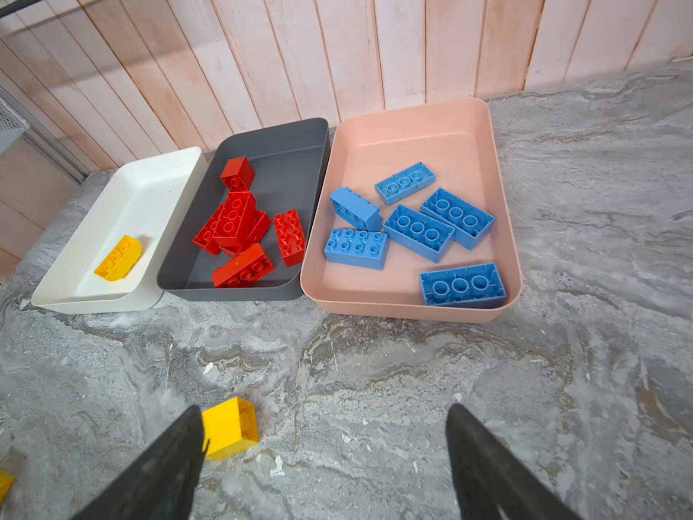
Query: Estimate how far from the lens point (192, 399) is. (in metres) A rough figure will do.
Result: That's 0.28 metres.
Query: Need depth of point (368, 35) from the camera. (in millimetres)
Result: Point (368, 35) sits about 410 millimetres away.
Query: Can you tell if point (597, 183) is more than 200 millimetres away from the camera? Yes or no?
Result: yes
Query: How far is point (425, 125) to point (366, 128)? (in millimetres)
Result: Just about 79 millimetres.
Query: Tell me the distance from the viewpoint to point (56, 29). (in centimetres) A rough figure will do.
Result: It's about 42 centimetres away.
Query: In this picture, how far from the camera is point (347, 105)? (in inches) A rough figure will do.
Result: 19 inches or so.
